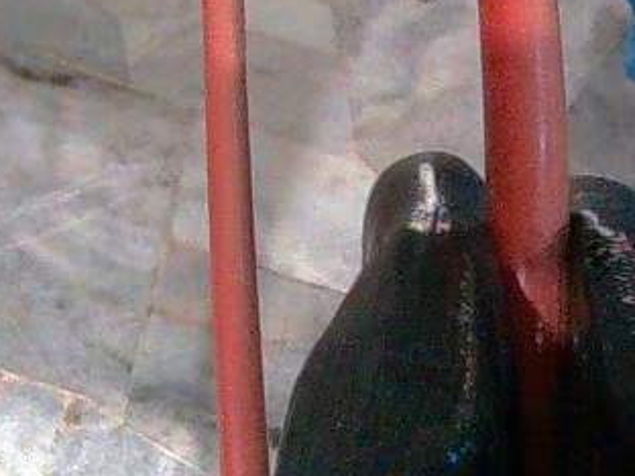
<question>the depth at point (64, 422)?</question>
<answer>73.7 centimeters, roughly.</answer>
<question>Which is closer to where the photo was taken from, point (27, 13) or point (117, 434)?</question>
<answer>Point (117, 434) is closer to the camera.</answer>
<question>what is distance of point (410, 43) to the camera</question>
<answer>Around 91.7 centimeters.</answer>
<question>Distance from point (117, 434) to point (308, 74)?</question>
<answer>roughly 39.8 centimeters</answer>
<question>What distance is point (507, 1) from the camera at?</question>
<answer>The depth is 7.4 centimeters.</answer>
